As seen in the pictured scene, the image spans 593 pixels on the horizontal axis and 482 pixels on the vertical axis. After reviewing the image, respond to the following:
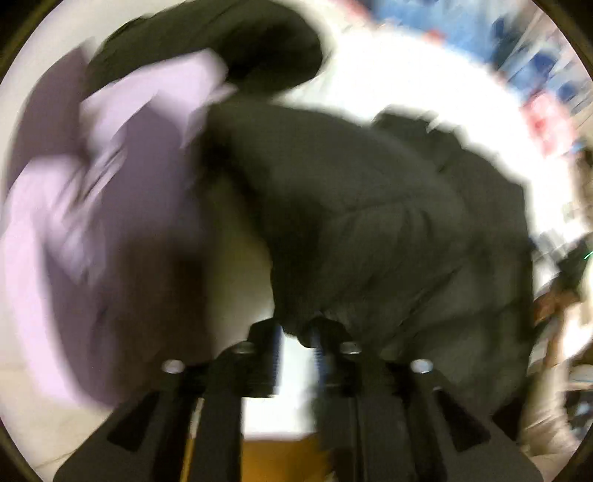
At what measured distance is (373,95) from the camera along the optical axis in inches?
17.33

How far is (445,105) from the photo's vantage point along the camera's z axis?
18.26 inches

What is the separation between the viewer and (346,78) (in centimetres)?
44.2

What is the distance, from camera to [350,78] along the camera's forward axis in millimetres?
444

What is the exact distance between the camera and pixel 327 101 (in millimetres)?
418

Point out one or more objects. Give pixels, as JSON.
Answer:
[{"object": "lilac cloth", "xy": [92, 207]}]

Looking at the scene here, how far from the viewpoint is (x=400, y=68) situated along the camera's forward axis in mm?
467

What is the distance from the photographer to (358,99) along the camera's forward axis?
43.2 cm

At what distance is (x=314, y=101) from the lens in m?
0.393
